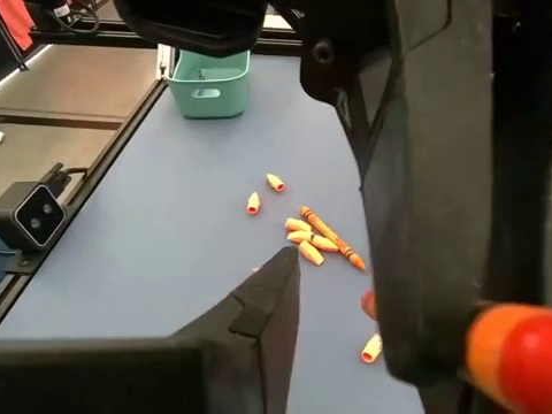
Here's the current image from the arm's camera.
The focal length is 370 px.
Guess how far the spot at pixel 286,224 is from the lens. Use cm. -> About 36.4 cm
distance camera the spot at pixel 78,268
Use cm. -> About 34.8 cm
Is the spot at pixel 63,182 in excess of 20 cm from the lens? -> Yep
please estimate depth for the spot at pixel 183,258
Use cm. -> About 35.0 cm
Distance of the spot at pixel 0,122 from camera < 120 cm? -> Nope
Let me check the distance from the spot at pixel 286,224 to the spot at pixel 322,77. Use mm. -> About 274 mm
